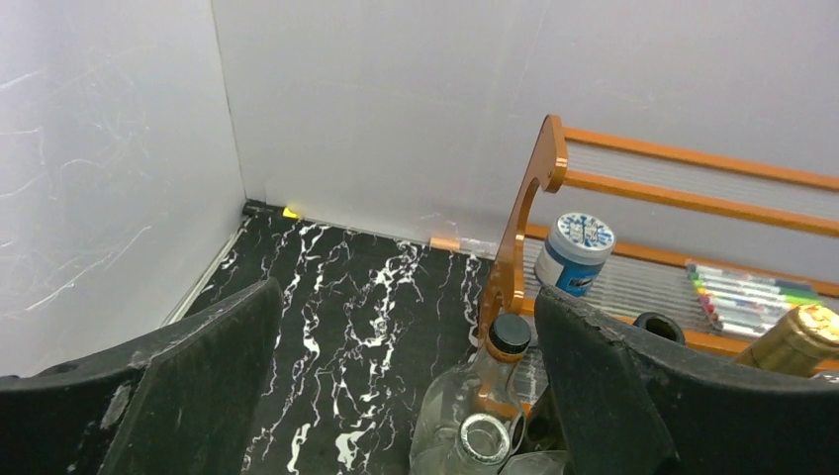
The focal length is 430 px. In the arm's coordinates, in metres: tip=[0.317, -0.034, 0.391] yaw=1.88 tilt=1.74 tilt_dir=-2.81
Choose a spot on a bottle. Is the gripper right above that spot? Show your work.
Bottle: at (799, 341)
Where the gripper would land: below the image
Error right in the image ≈ 0.234 m
Error up in the image ≈ 0.044 m
Image right, in the arm's axes = (cos(yaw), sin(yaw)) = (cos(1.88), sin(1.88)) = (-0.304, 0.953)
Image up, in the arm's axes = (-sin(yaw), cos(yaw)) = (-0.953, -0.304)
Move = error right · image right + error up · image up = 0.234 · (-0.304, 0.953) + 0.044 · (-0.953, -0.304) = (-0.113, 0.210) m
Target = tip + move = (0.317, -0.034) + (-0.113, 0.210) = (0.204, 0.176) m
Distance to move = √((-0.113)² + 0.210²) = 0.238 m
Lined up (within 0.02 m)? 0.238 ≥ 0.02, so no
